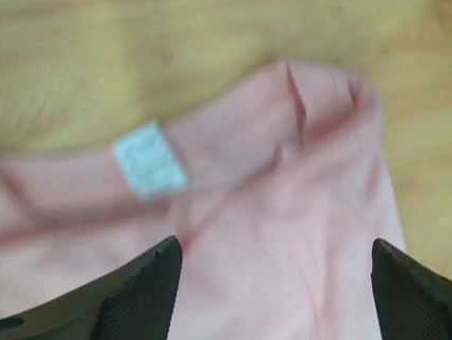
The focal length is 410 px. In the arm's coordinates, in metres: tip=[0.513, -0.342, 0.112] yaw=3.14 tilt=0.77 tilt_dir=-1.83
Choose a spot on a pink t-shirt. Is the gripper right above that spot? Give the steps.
Pink t-shirt: at (269, 186)
Spot straight below the gripper: (241, 214)
Error right in the picture ≈ 0.016 m
Error up in the picture ≈ 0.014 m
Picture right, in the arm's axes = (cos(yaw), sin(yaw)) = (cos(3.14), sin(3.14)) = (-1.000, 0.002)
Picture up, in the arm's axes = (-sin(yaw), cos(yaw)) = (-0.002, -1.000)
Move = error right × picture right + error up × picture up = 0.016 × (-1.000, 0.002) + 0.014 × (-0.002, -1.000) = (-0.016, -0.014) m
Goal = tip + move = (0.513, -0.342) + (-0.016, -0.014) = (0.497, -0.356) m
Length of the move = √((-0.016)² + (-0.014)²) = 0.021 m
Lined up (within 0.02 m)? 0.021 ≥ 0.02, so no
